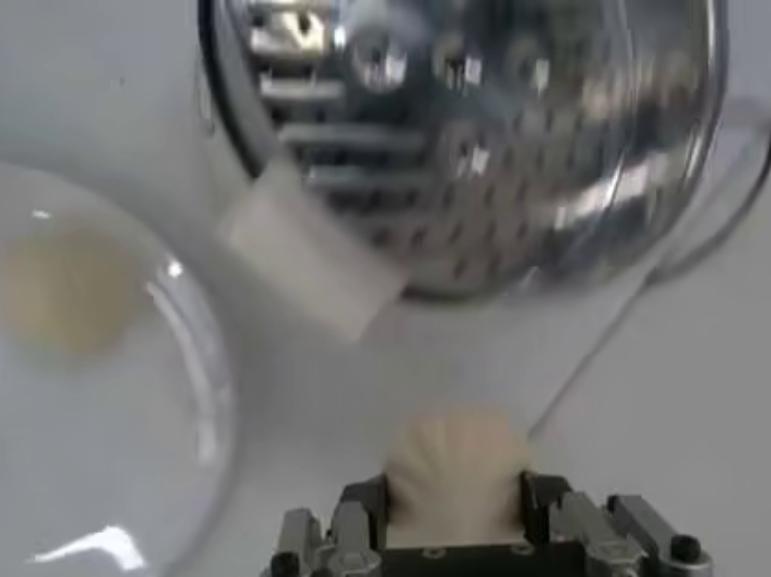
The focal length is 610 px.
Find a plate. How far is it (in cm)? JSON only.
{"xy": [191, 400], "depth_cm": 45.2}
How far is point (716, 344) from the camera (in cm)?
69.2
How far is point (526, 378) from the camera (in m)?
0.593
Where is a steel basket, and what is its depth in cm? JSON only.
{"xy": [476, 128], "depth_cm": 37.8}
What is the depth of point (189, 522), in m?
0.465
